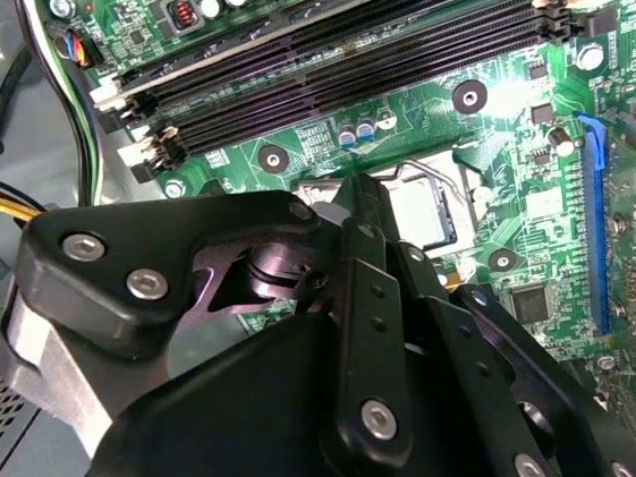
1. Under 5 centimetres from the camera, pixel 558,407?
No.
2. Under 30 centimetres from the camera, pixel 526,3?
Yes.
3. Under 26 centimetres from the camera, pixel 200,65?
Yes.
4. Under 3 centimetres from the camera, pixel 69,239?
No.
